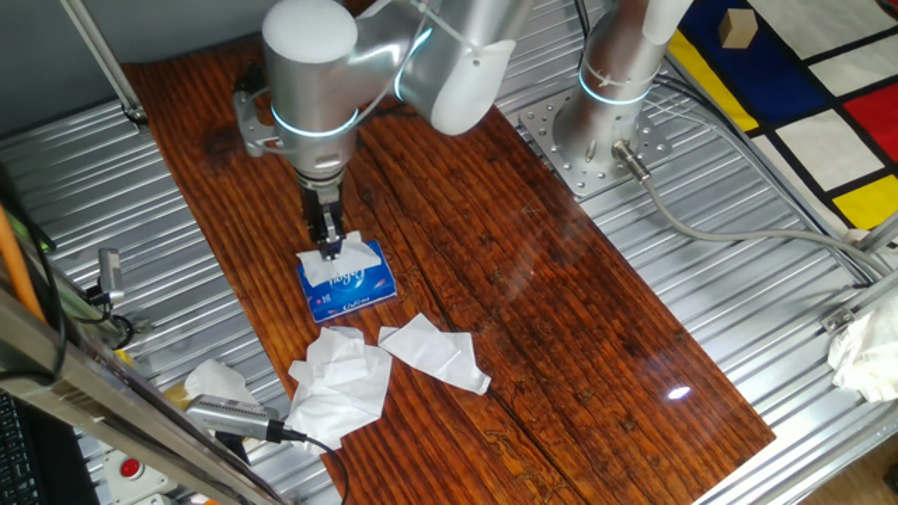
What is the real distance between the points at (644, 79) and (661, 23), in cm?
13.0
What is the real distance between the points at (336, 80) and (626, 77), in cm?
53.6
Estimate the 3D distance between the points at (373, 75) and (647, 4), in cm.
42.5
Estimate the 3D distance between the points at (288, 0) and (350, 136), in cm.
19.2
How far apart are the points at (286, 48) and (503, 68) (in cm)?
23.1
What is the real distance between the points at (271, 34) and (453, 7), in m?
0.19
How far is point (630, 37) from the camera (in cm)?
96.0
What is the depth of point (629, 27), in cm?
94.9
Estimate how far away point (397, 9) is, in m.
0.72
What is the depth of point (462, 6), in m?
0.66
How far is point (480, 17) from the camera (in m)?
0.66
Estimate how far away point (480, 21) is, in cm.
65.7
